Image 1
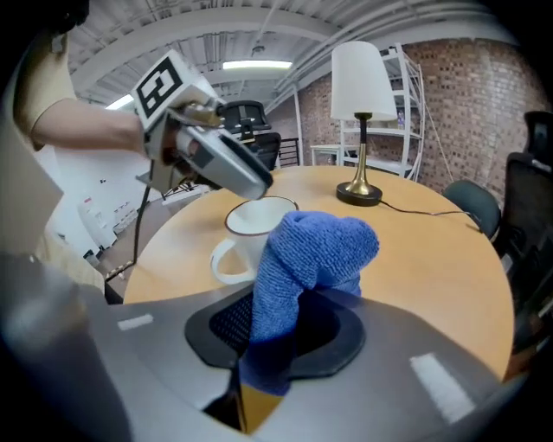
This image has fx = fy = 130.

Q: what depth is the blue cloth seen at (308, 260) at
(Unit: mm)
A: About 67 millimetres.
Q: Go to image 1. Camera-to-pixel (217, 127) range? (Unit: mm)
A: About 145 millimetres.
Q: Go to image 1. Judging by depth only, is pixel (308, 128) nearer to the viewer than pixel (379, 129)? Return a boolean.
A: False
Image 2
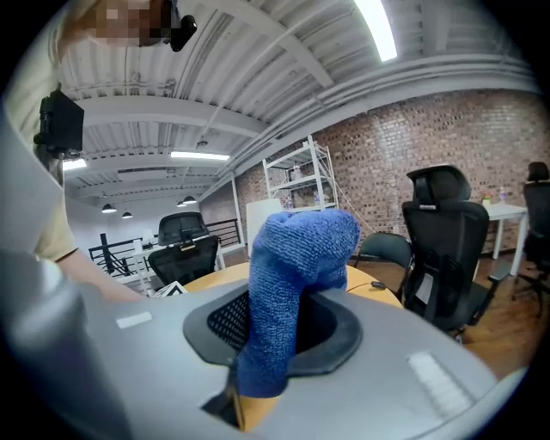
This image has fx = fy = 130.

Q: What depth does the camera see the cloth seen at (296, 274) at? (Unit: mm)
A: About 63 millimetres.
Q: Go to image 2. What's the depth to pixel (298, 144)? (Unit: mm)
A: About 2396 millimetres.
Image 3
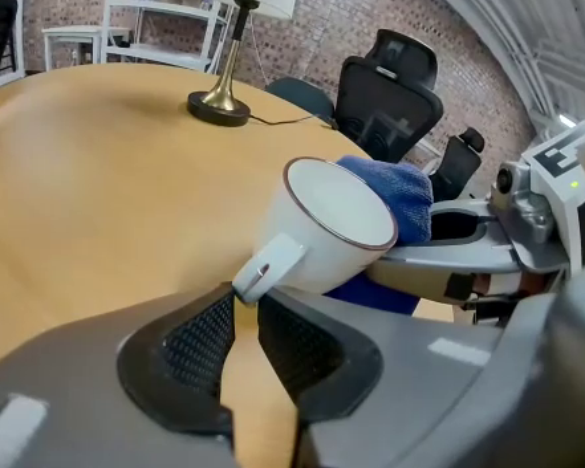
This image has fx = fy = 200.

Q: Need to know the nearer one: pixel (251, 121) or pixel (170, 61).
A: Pixel (251, 121).
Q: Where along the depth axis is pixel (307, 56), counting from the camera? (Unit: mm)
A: About 1585 millimetres.
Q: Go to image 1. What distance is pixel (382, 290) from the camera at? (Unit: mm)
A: About 126 millimetres.
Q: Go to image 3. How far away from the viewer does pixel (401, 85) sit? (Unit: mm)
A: About 641 millimetres.
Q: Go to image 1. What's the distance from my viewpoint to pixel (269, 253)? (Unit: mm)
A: About 75 millimetres.
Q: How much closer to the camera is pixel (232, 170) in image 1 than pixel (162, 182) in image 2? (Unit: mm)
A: 3405 millimetres.
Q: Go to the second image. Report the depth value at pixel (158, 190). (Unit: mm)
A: About 3656 millimetres.
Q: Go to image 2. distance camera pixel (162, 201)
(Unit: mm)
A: About 3791 millimetres.
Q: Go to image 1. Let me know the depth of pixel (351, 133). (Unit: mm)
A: About 1927 millimetres.
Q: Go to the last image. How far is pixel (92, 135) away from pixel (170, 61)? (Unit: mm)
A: About 1633 millimetres.
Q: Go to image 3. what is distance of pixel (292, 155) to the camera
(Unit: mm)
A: About 342 millimetres.
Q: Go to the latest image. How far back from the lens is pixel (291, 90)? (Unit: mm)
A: About 937 millimetres.
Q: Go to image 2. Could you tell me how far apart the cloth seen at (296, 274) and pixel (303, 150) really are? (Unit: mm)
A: About 1916 millimetres.
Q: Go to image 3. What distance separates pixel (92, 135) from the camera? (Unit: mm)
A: About 155 millimetres.
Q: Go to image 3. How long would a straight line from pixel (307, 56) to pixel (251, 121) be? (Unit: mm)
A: About 1990 millimetres.
